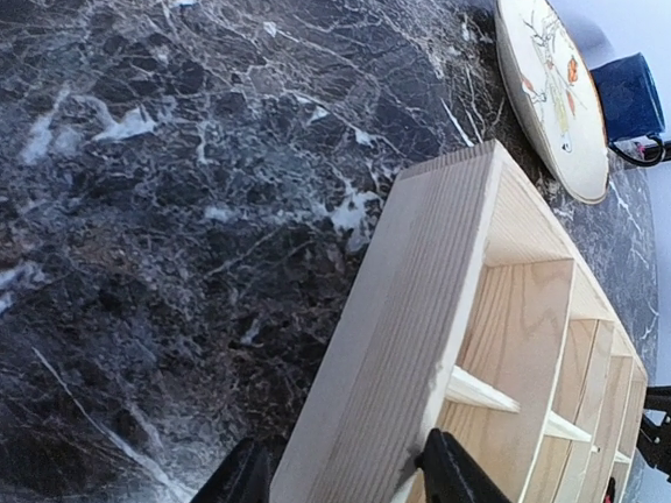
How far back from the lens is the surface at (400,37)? 190 mm
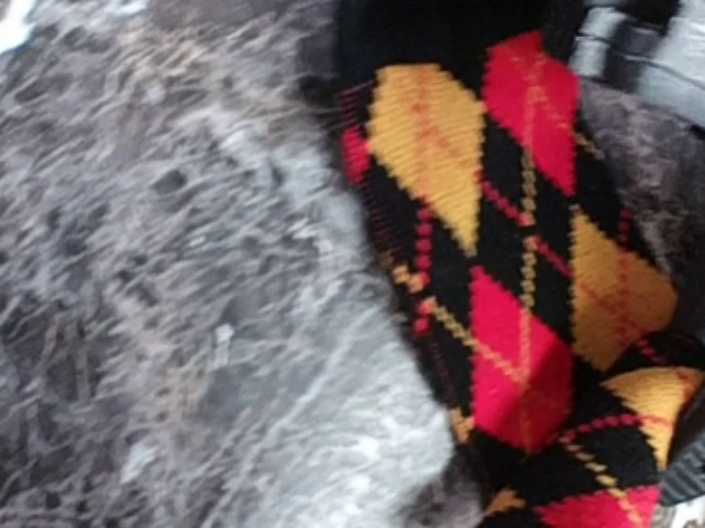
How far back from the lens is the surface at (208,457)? 128 mm
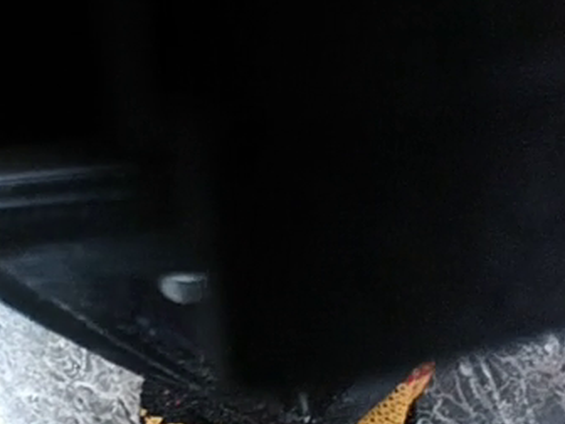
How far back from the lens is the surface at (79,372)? 99 mm
